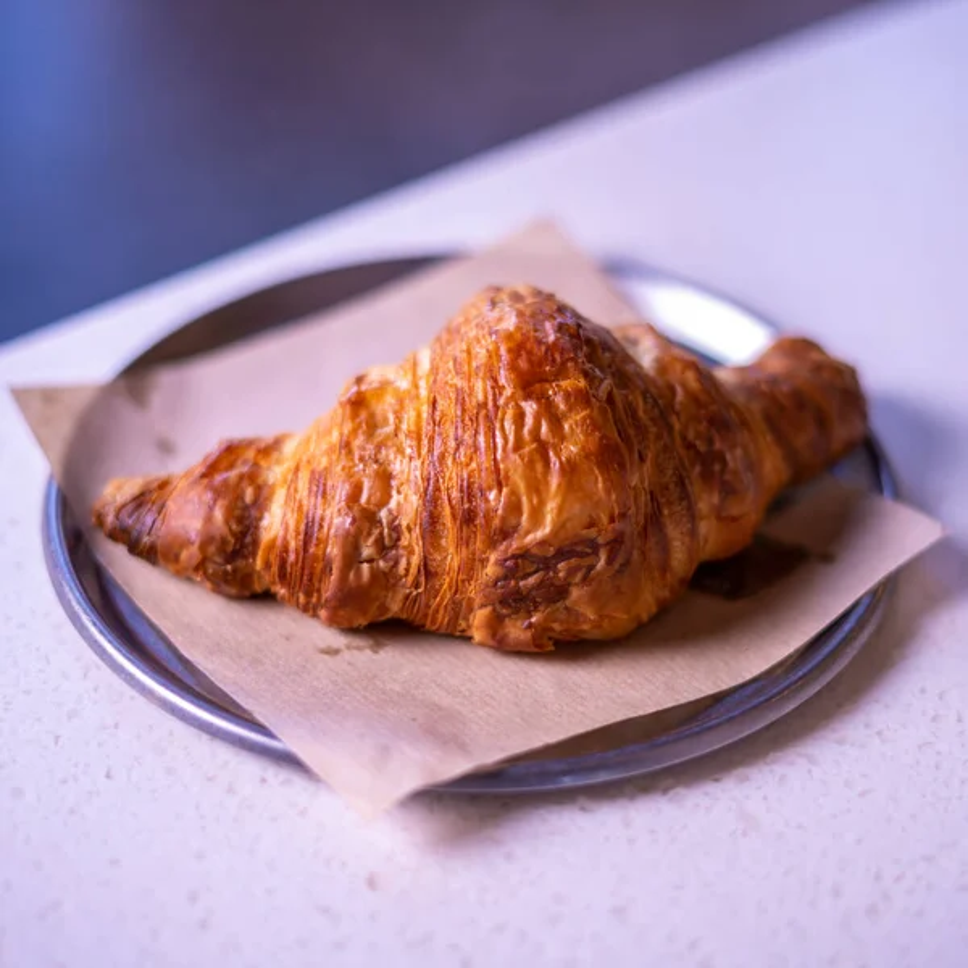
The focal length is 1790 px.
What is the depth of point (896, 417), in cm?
49.6
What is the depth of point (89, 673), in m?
0.410
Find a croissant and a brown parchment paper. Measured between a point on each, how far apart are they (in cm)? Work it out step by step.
Croissant: at (500, 479), depth ~ 39.1 cm
Brown parchment paper: at (415, 675), depth ~ 40.0 cm
Offset in the image plane ~ 4.8 cm
Depth offset = 40.0 - 39.1 = 0.9 cm
Straight-line distance = sqrt(offset in the image plane**2 + depth offset**2) = sqrt(4.8**2 + 0.9**2) = 4.9 cm
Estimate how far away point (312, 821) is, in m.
0.374
